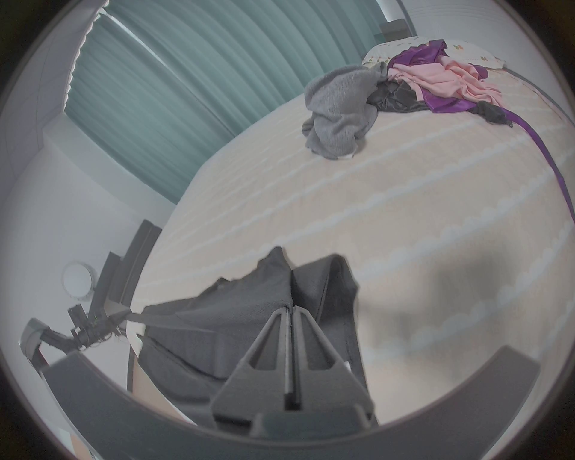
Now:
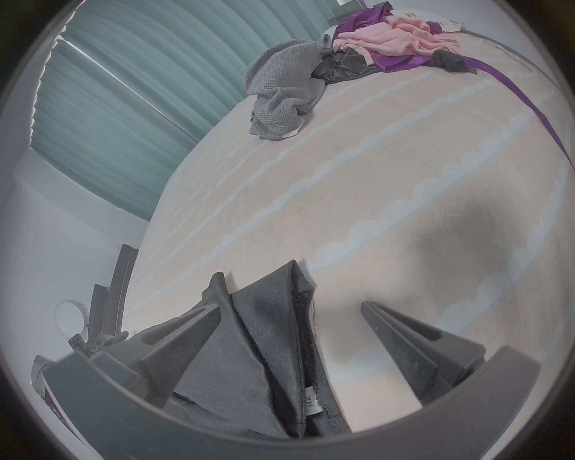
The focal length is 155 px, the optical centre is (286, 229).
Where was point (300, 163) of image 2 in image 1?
[354, 188]
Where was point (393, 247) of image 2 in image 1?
[420, 269]
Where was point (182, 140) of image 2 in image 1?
[219, 131]
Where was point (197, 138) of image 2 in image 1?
[234, 132]
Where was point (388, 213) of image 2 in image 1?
[420, 244]
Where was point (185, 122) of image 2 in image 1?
[225, 114]
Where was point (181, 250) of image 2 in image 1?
[224, 239]
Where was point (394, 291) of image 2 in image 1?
[416, 299]
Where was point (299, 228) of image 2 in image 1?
[351, 243]
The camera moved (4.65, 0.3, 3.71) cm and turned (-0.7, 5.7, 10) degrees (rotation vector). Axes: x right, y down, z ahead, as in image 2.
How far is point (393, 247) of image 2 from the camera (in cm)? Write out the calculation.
Match in image 1: (420, 269)
Lens distortion: too large to triangulate
Depth by eye ≈ 8.8 cm
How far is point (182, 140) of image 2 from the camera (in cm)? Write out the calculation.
Match in image 1: (219, 131)
Lens distortion: too large to triangulate
Depth by eye ≈ 121.2 cm
